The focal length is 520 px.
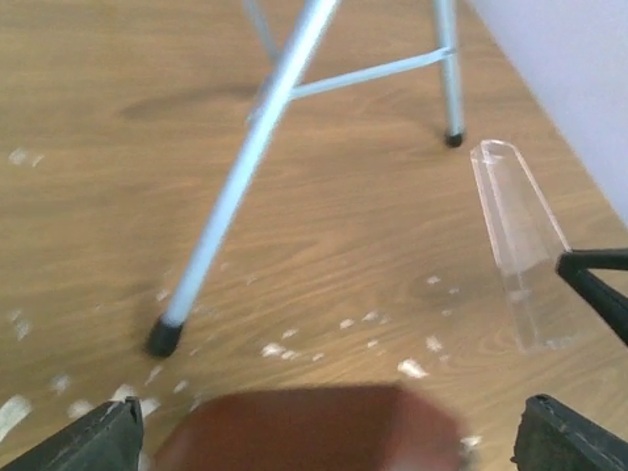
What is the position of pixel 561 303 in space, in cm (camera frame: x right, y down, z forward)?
(16.6, 4.6, 34.0)

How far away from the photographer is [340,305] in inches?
15.90

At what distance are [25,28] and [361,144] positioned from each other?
302mm

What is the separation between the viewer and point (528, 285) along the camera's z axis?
32.9 centimetres

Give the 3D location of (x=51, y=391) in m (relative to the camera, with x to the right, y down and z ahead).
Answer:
(-0.149, 0.089, 0.293)

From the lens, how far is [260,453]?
0.20 m

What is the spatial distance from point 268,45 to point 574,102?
0.45 m

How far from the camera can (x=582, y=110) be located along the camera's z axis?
70.4 cm

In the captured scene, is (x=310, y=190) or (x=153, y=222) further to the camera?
(x=310, y=190)

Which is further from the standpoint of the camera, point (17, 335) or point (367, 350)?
point (367, 350)

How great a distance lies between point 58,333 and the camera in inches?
12.19

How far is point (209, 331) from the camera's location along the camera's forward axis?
0.35 m

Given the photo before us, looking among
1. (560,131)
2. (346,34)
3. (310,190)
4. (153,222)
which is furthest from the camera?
(560,131)

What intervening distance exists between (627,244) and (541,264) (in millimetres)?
362

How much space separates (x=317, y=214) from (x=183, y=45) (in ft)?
0.67

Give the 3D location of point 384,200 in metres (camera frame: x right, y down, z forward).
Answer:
(0.066, -0.033, 0.483)

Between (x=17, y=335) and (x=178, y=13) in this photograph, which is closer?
(x=17, y=335)

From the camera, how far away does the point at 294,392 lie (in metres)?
0.21

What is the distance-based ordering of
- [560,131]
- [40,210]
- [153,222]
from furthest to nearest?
[560,131]
[153,222]
[40,210]

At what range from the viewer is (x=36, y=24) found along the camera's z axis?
0.42 metres

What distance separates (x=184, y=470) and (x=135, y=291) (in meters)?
0.13

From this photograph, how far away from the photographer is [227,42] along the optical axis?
0.50 meters

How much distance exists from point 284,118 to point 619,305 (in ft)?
1.03
